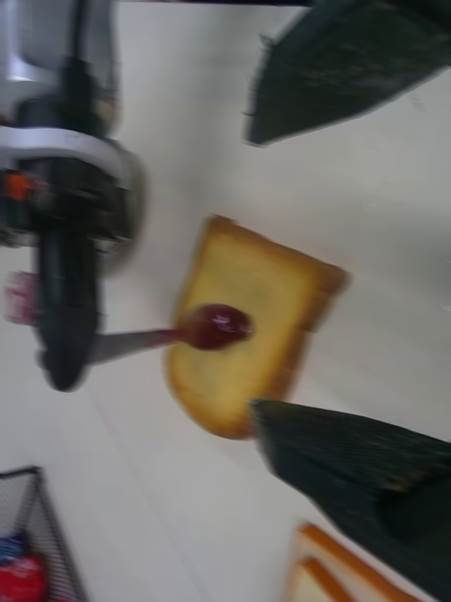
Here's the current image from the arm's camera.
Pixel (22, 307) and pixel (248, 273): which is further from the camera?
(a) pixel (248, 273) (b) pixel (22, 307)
(b)
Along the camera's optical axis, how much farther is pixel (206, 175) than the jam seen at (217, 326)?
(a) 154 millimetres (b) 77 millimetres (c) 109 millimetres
(b)
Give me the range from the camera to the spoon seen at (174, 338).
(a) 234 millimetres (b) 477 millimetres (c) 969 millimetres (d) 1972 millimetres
(a)
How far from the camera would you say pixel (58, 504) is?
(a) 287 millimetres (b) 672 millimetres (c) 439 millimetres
(c)
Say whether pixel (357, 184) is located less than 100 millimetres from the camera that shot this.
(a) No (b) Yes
(a)
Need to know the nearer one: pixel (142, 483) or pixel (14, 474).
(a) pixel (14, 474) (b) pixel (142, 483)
(b)
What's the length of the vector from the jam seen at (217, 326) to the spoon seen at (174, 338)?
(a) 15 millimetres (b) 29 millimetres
(b)
